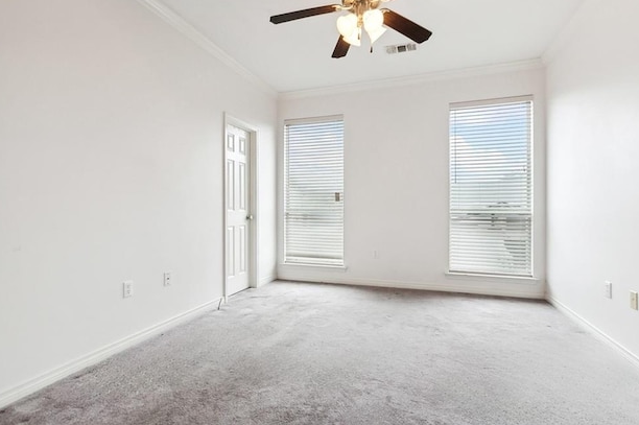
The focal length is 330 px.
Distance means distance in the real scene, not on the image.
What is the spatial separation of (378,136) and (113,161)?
316cm

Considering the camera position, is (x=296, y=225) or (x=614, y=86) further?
(x=296, y=225)

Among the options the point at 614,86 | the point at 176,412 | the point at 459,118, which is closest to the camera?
the point at 176,412

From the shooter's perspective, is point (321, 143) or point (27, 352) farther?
point (321, 143)

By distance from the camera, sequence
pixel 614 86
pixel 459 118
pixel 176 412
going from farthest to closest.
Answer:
pixel 459 118 > pixel 614 86 > pixel 176 412

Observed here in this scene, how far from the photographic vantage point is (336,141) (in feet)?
15.3

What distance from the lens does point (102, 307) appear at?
7.68 ft

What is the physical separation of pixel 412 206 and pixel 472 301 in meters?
1.34

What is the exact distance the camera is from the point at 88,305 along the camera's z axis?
2.24 metres

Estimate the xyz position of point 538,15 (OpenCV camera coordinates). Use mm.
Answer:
(1947, -1755, 2911)

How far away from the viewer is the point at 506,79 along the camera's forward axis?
13.0ft

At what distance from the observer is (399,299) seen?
3.83m

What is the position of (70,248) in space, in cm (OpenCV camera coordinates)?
(-162, 23, 212)

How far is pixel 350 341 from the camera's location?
8.64 feet

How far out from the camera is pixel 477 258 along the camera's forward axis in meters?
4.10

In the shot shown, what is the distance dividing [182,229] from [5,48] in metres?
1.73

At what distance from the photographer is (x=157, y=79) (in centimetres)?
280

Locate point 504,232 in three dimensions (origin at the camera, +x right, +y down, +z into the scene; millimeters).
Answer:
(2277, 245, 4007)

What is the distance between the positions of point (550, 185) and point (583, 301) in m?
1.33

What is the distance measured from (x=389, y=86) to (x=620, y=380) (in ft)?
12.2

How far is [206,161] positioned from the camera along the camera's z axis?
3427 millimetres

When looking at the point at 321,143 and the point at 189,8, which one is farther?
the point at 321,143

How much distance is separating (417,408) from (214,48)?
3.64m
